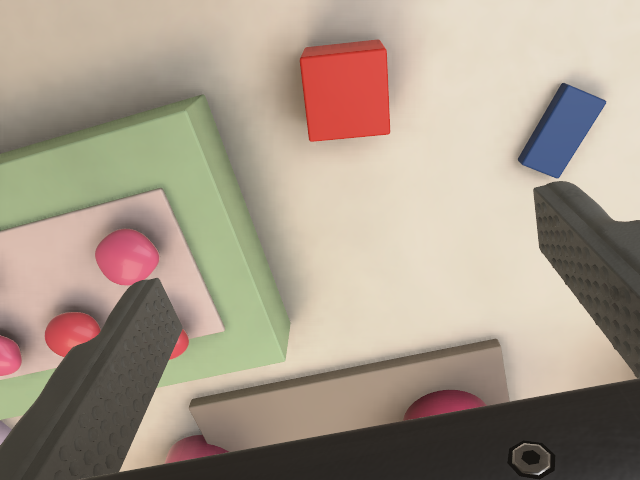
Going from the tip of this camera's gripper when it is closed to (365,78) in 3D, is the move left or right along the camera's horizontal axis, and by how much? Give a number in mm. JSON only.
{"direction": "right", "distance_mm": 24}

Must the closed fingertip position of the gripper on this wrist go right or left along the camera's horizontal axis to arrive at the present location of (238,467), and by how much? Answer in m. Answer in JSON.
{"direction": "left", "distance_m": 0.017}

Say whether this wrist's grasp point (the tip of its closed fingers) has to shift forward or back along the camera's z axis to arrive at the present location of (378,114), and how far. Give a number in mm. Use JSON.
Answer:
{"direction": "forward", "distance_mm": 215}

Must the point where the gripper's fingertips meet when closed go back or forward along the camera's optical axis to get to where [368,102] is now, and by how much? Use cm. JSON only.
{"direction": "forward", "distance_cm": 21.1}

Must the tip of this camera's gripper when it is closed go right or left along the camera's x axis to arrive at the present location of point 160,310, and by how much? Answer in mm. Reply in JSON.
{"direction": "left", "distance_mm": 54}

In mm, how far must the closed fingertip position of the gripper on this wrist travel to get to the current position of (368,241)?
331

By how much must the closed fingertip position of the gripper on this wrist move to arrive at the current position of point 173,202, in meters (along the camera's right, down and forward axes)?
(-0.122, -0.036, 0.251)

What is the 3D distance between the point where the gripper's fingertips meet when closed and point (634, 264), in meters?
0.08

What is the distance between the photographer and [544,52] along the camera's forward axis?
40.1 cm

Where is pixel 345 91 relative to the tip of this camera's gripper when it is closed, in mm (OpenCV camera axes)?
(11, -111, 208)

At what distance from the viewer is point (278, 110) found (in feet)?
1.40

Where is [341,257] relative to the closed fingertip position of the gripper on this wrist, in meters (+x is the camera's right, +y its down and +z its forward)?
(0.013, 0.010, 0.337)

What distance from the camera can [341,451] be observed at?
62mm

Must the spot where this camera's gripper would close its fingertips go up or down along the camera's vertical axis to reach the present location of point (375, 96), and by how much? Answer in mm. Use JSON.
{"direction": "up", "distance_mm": 108}

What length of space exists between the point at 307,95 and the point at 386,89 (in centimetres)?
5.6

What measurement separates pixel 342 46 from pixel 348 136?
0.07 meters

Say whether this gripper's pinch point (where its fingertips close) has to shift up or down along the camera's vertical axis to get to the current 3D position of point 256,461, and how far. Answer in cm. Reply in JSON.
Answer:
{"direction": "down", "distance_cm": 2.1}

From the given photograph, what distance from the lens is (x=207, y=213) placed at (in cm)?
40.7

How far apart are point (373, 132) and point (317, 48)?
0.259 feet

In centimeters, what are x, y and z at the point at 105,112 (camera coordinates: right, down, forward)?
(-18.1, -10.8, 43.3)
